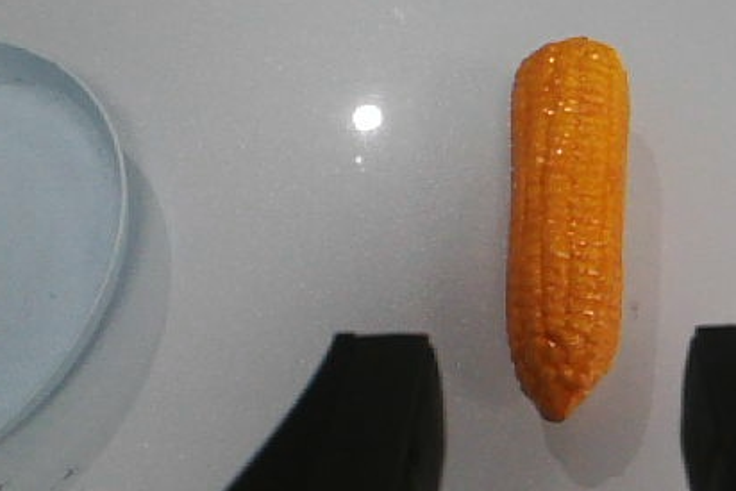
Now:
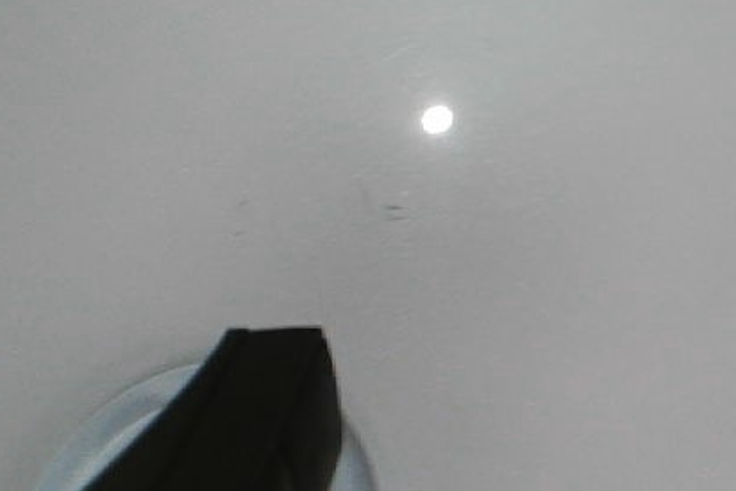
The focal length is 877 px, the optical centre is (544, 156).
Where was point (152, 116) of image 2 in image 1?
out of view
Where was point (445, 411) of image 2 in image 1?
[212, 48]
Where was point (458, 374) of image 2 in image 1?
[223, 7]
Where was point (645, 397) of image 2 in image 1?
out of view
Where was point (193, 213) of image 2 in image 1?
out of view
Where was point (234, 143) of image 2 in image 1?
out of view
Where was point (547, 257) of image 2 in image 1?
out of view
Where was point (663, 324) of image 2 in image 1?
out of view
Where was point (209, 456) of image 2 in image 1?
on the gripper
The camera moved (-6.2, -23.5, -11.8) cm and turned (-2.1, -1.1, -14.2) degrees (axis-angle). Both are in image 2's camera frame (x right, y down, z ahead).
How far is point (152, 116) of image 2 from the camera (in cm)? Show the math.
Match in image 1: out of view, so can't triangulate
Depth ≈ 56.6 cm
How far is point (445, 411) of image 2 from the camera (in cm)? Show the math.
Match in image 1: (212, 48)
Lens distortion: small
Corrected for the turn = (212, 48) rotated by (2.1, 1.1, 14.2) degrees = (269, -60)
Disparity in y = -60 − 411 = -471 px
Pixels from centre = -60 − 156 = -216 px
Depth = (focal length × move down − pixels from centre × move ahead) ÷ disparity = (877 × (-23.5) − (-216) × (-11.8)) ÷ (-471) = (-20609.5 − 2548.8) ÷ (-471) = -23158.3 ÷ (-471) = 49.2 cm
